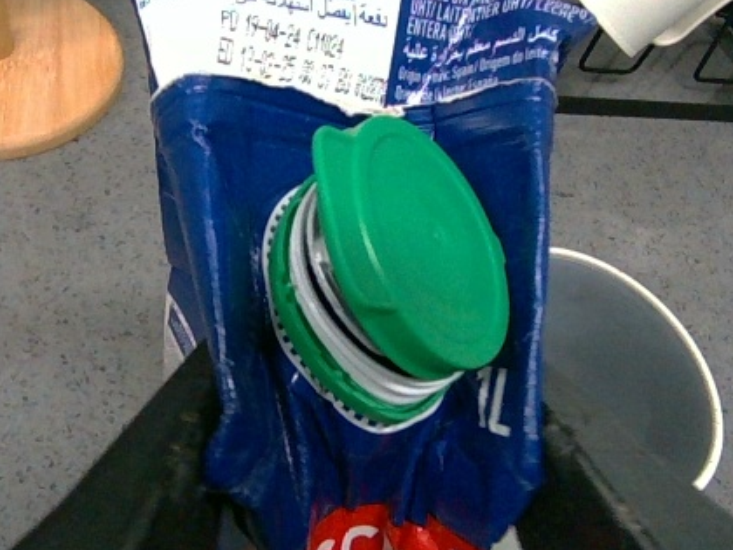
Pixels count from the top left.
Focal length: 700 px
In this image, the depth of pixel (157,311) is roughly 28.6cm.
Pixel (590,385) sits 25.9cm from the camera.
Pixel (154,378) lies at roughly 27.0cm from the camera.
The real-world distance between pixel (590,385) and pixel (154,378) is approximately 16.2cm.
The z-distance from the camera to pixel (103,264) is 29.1cm.
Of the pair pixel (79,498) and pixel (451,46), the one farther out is pixel (451,46).
